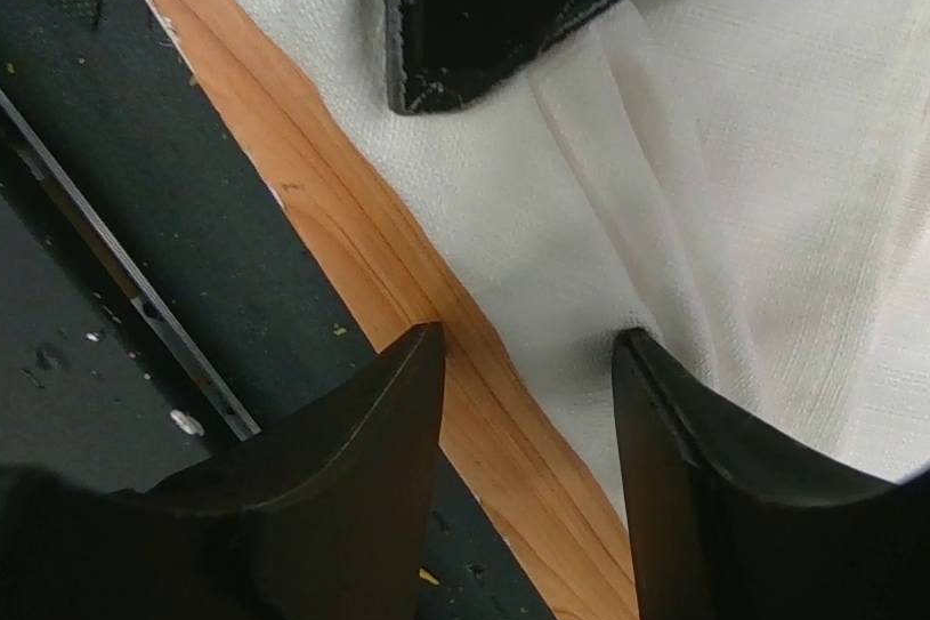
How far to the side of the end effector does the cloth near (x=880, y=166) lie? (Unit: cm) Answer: right: 7.3
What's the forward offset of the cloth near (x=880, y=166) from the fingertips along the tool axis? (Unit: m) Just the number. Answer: 0.029
